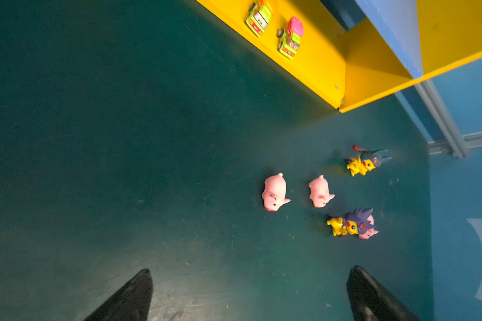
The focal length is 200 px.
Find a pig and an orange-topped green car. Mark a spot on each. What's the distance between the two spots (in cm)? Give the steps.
Pig: at (275, 190), depth: about 26.2 cm
Orange-topped green car: at (261, 11), depth: about 26.8 cm
Offset across the image: about 22.7 cm
Depth offset = 26.8 - 26.2 = 0.6 cm
Distance = sqrt(offset across the image^2 + depth offset^2) = sqrt(22.7^2 + 0.6^2) = 22.7 cm
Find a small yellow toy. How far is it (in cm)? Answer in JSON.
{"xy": [335, 222], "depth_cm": 33.5}
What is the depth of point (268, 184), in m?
0.269
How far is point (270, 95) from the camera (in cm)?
31.1
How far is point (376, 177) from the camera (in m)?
0.463
